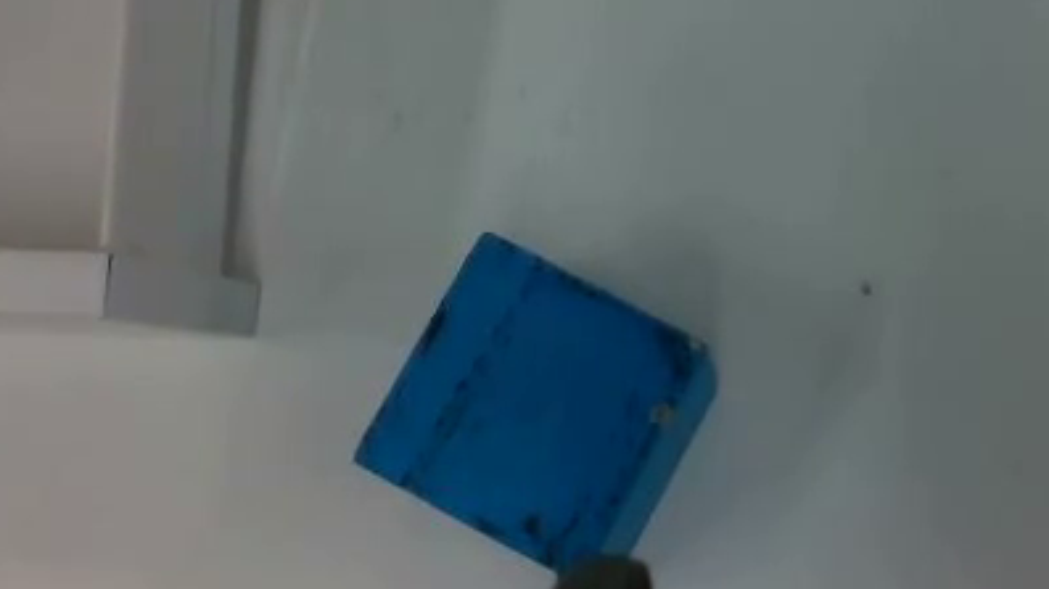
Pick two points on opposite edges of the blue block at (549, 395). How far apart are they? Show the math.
Actual span ≈ 4.8 cm
Edge pixels: (478, 530), (604, 294)
Apparent span = sqrt((604 - 478)^2 + (530 - 294)^2) = 268 px
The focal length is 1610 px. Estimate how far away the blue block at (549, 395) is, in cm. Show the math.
Depth = focal length * actual span / apparent span = 1610 * 4.8 / 268 = 28.8 cm
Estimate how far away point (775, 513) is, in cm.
33.5
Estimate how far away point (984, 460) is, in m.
0.334
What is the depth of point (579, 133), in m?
0.358
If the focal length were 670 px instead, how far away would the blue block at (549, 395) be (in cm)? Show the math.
Depth = focal length * actual span / apparent span = 670 * 4.8 / 268 = 12.0 cm
